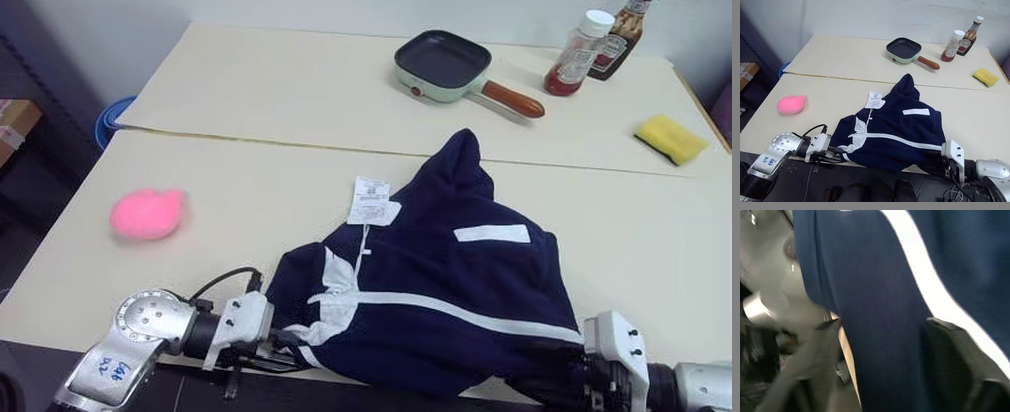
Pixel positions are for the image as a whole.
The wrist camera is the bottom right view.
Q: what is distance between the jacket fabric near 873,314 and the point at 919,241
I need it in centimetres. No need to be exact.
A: 5cm
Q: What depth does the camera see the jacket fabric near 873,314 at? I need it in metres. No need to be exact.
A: 0.10m
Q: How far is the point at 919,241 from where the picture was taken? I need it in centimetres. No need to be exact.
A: 11cm
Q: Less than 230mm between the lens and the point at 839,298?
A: yes
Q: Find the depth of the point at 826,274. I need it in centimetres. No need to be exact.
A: 11cm
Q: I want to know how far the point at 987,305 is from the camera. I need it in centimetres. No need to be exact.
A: 9cm
